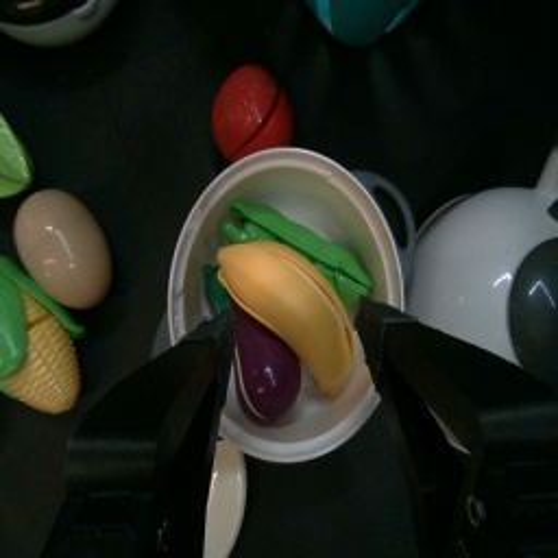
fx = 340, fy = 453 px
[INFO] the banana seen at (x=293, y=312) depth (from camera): 16.7 centimeters
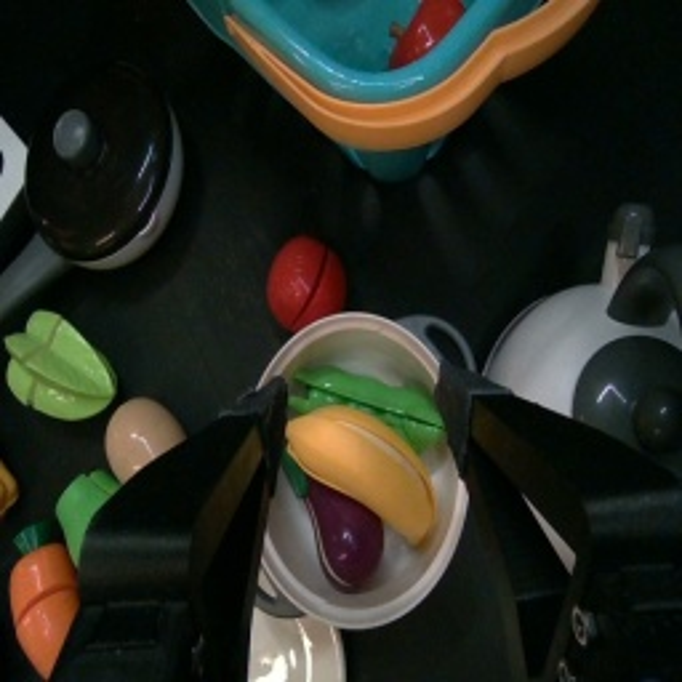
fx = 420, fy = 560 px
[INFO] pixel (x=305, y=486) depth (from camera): 24.1 centimeters
